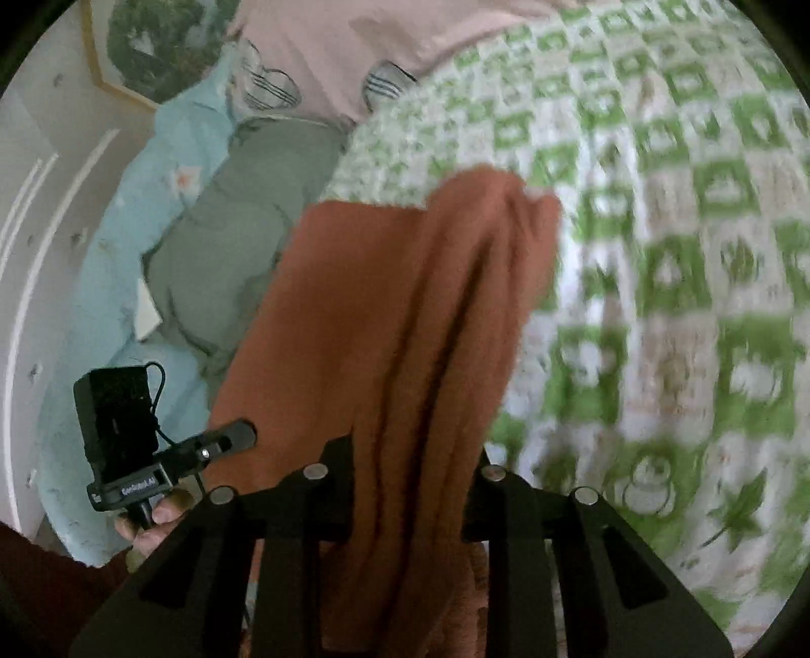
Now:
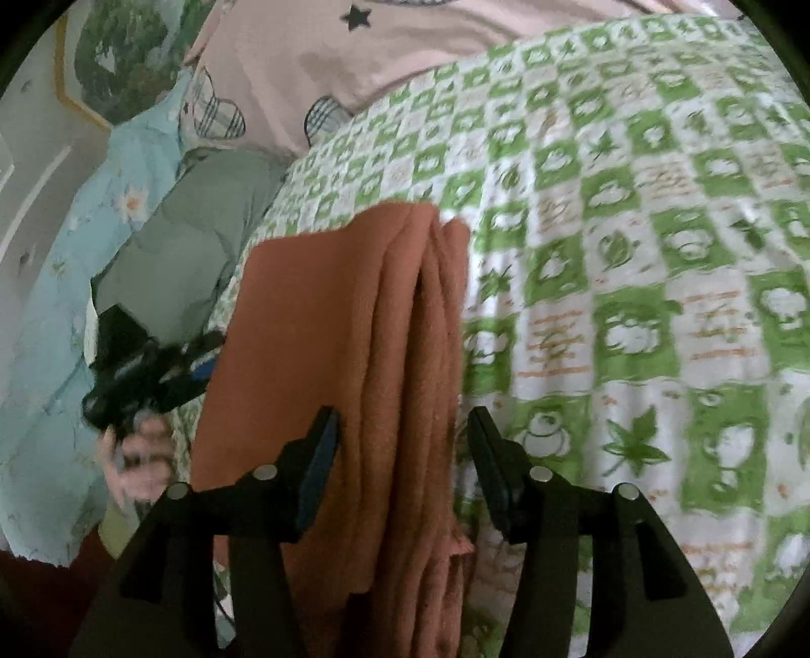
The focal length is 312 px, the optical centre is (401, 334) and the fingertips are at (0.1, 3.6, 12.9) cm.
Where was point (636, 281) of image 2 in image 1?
[763, 306]
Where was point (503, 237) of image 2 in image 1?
[606, 226]
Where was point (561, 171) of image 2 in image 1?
[667, 153]
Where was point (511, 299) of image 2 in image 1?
[621, 306]
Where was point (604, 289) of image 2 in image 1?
[729, 311]
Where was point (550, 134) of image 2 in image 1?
[649, 109]
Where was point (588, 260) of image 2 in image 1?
[709, 270]
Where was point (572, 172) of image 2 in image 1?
[681, 157]
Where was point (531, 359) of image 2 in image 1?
[643, 388]
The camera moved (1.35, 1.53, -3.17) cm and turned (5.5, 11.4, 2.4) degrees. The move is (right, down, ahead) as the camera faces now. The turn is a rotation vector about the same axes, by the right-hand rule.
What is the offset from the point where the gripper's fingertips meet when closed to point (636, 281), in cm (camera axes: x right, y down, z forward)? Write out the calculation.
Same point in image 1: (763, 306)
Lens distortion: too large to triangulate
Estimated depth ≈ 11.2 cm
Right of the camera ≈ 10.8 cm
Down from the camera ≈ -2.4 cm
From the fingertips = (right, down, depth) - fingertips = (10.8, -2.4, 11.2) - (0.1, 3.6, 12.9) = (10.7, -6.0, -1.7) cm
Between the fingers? no
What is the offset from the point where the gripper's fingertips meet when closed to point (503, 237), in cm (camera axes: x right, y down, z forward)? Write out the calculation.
Same point in image 1: (606, 226)
Lens distortion: too large to triangulate
Estimated depth ≈ 19.7 cm
Right of the camera ≈ 6.9 cm
Down from the camera ≈ -6.6 cm
From the fingertips = (right, down, depth) - fingertips = (6.9, -6.6, 19.7) - (0.1, 3.6, 12.9) = (6.8, -10.2, 6.8) cm
Between the fingers? no
